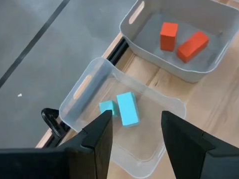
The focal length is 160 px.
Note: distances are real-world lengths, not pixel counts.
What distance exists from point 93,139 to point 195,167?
4.4 cm

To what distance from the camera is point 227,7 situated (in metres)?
0.27

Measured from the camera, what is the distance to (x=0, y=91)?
1551mm

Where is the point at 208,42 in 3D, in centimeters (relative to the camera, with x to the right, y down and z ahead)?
(19.2, -10.2, 33.7)

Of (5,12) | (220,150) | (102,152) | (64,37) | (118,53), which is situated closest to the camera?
(220,150)

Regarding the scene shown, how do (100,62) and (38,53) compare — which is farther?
(38,53)

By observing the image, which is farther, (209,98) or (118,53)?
(118,53)

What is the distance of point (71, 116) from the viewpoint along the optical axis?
1.115 feet

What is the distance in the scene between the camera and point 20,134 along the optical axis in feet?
4.51

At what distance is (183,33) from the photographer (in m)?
0.36

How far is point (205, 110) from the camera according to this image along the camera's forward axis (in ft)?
1.00

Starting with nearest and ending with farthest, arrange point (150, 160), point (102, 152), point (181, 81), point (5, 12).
point (102, 152), point (150, 160), point (181, 81), point (5, 12)

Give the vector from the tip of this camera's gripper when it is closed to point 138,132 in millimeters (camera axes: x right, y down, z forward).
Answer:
(24, 69, 217)

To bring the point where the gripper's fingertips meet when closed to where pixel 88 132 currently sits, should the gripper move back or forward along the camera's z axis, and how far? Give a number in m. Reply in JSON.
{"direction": "back", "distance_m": 0.035}

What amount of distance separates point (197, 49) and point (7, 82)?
1732 millimetres

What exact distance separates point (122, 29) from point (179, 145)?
0.29m

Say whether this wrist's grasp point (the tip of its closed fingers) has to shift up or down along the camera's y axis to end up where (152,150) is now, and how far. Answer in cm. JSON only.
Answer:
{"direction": "down", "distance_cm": 9.9}

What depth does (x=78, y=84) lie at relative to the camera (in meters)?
0.31

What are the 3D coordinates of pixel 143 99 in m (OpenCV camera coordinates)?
(0.051, 0.021, 0.342)

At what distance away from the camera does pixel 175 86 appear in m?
0.33

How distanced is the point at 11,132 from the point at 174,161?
1.65 meters

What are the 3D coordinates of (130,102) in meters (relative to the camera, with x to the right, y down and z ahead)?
(0.021, 0.024, 0.297)

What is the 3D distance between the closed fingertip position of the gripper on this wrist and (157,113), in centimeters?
22.9

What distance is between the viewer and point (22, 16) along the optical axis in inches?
69.34

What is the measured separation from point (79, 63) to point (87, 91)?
1.14 metres

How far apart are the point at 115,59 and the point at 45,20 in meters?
1.61
